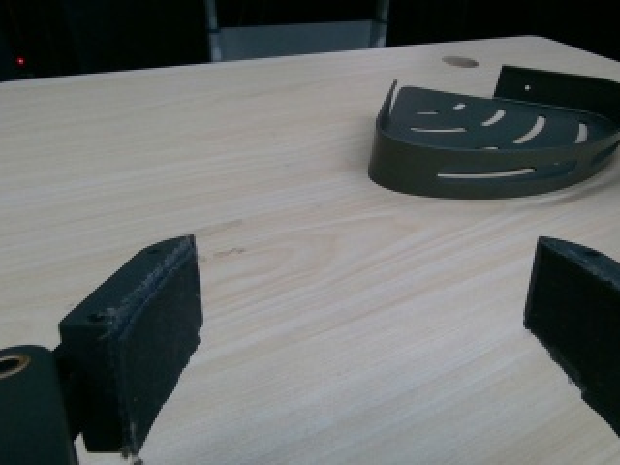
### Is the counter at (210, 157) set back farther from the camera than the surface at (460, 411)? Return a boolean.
True

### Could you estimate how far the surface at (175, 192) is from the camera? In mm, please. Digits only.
304

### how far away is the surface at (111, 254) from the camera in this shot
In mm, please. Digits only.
254

